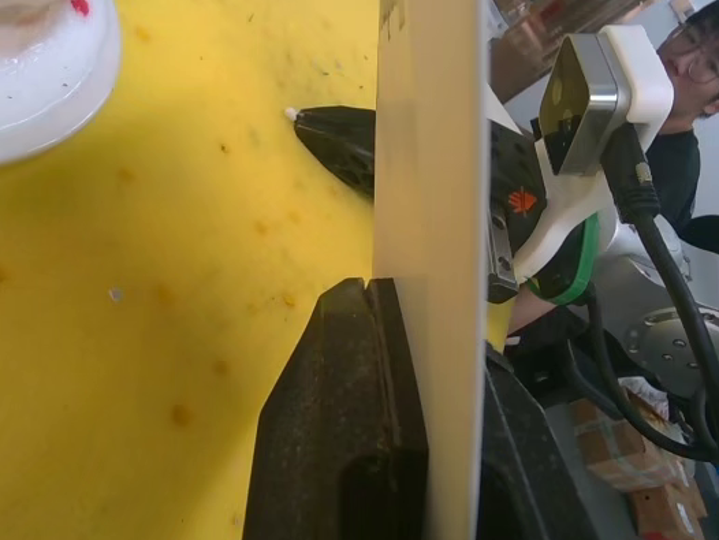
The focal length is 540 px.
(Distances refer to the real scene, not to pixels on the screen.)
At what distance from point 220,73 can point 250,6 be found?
6.7cm

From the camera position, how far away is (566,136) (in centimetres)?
19.3

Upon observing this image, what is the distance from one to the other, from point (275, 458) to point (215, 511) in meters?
0.075

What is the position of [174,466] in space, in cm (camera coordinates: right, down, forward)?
(-4.1, 4.3, 11.9)

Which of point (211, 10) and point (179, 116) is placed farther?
point (211, 10)

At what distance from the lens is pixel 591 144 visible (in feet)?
0.614

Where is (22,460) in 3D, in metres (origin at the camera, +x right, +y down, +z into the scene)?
(-0.063, 0.035, 0.098)

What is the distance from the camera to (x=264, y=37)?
246 millimetres

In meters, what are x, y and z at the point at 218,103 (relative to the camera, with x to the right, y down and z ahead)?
(-0.052, -0.062, 0.195)

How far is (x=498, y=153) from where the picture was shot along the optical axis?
227mm

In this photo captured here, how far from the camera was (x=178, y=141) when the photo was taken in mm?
169

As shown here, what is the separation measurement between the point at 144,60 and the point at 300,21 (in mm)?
135

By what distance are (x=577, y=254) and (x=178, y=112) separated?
0.171 m

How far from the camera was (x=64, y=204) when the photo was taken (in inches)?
5.04

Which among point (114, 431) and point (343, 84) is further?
point (343, 84)

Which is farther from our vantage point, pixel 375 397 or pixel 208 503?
pixel 208 503

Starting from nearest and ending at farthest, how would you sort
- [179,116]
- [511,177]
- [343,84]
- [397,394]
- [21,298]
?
1. [397,394]
2. [21,298]
3. [179,116]
4. [511,177]
5. [343,84]

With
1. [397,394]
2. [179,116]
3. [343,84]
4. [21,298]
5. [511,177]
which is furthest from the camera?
[343,84]

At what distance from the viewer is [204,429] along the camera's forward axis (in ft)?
0.424

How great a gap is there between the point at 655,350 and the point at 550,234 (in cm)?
10.1

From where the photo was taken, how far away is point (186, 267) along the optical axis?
0.485 ft

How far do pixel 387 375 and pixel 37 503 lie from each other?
0.076 meters

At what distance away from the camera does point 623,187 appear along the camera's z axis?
0.567 feet
